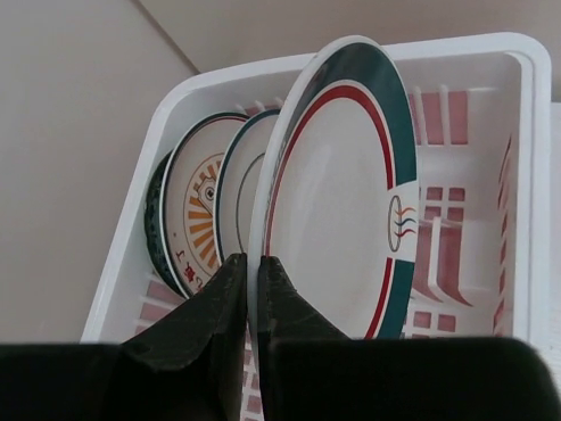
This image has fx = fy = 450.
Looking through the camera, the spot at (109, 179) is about 50.5 cm away.
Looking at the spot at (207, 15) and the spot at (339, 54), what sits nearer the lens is the spot at (339, 54).
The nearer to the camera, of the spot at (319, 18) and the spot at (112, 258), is the spot at (112, 258).
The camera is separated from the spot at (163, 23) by 51.7 cm.
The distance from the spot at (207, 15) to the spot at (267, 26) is 6.9 cm.
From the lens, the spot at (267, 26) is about 46.5 cm away.
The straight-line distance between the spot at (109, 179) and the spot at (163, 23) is 19.2 cm.
